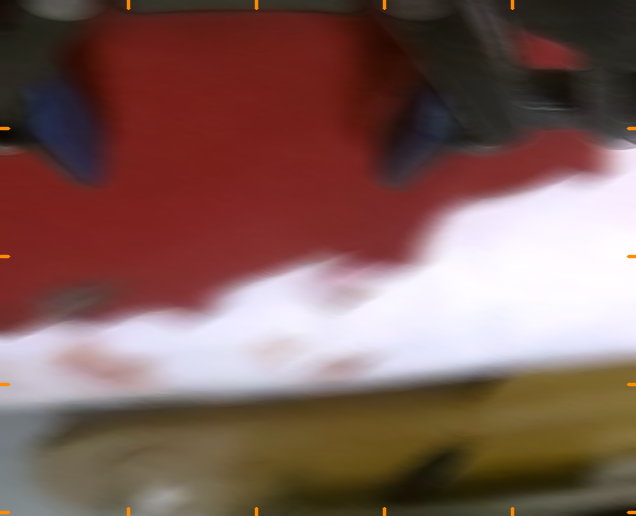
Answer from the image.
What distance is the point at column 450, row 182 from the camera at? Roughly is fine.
8 in

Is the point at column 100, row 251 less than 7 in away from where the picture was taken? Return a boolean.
False

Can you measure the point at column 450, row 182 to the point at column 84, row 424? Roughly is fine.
26 in

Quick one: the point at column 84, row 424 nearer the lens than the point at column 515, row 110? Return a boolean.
False

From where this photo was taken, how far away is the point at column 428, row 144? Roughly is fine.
5 in

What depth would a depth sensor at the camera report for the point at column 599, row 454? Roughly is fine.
27 in

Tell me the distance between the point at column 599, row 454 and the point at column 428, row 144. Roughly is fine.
28 in

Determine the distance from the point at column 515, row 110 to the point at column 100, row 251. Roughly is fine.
7 in

